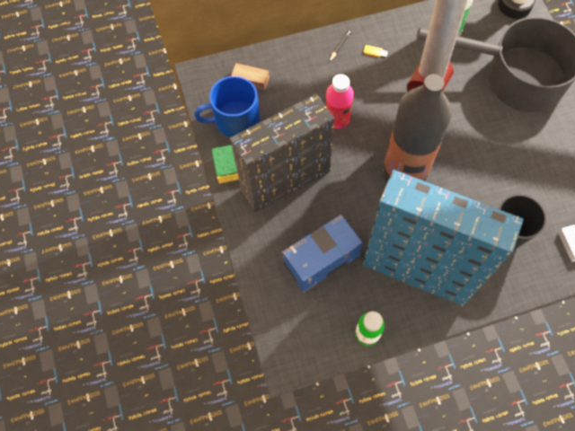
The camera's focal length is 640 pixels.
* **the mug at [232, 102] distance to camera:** 1.32 meters.
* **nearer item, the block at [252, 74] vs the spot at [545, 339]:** The block at [252, 74].
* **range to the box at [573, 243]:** 1.16 meters.
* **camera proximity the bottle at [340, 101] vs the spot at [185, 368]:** The bottle at [340, 101].
